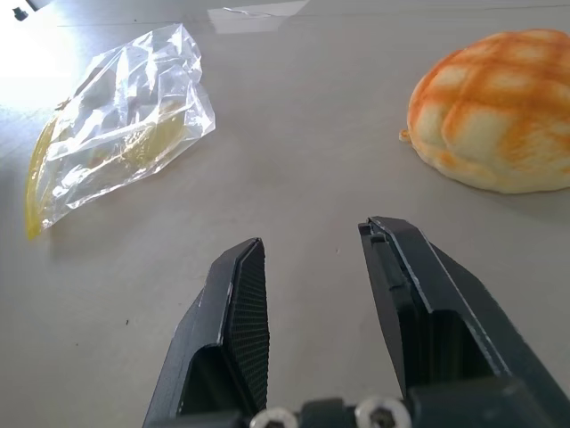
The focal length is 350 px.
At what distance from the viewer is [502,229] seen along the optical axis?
13.4cm

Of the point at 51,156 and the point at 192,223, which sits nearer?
the point at 192,223

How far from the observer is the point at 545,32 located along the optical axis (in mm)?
146

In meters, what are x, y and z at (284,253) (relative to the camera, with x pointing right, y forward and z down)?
(0.002, 0.149, 0.016)

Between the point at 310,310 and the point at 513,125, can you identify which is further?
the point at 513,125

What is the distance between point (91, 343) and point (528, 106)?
0.653 ft

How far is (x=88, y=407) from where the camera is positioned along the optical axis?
0.435ft

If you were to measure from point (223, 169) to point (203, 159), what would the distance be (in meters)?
0.017

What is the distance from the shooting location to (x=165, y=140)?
0.225 metres

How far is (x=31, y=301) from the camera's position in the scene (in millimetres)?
173

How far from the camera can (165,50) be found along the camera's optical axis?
0.291m

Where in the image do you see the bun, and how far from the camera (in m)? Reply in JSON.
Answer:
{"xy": [493, 108], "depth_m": 0.135}

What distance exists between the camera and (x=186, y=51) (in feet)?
0.930

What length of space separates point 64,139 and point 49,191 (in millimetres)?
49

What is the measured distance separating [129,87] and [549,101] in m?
0.262

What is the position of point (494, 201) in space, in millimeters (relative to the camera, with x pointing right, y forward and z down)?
(86, 141, -5)

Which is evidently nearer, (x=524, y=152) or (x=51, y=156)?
(x=524, y=152)

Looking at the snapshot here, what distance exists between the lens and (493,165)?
142mm
